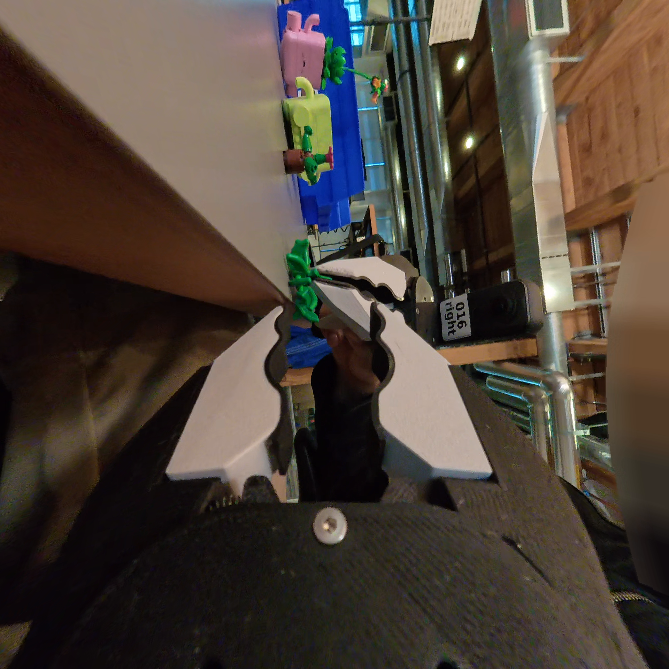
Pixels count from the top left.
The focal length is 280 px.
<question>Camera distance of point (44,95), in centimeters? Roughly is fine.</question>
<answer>2 cm</answer>
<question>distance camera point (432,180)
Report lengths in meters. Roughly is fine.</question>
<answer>4.94 m</answer>
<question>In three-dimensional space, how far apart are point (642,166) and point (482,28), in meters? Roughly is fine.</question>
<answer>3.19 m</answer>
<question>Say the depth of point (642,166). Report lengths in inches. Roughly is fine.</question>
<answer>92 in</answer>
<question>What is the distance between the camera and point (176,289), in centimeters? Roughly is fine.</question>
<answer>8 cm</answer>
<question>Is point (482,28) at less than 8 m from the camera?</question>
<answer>yes</answer>
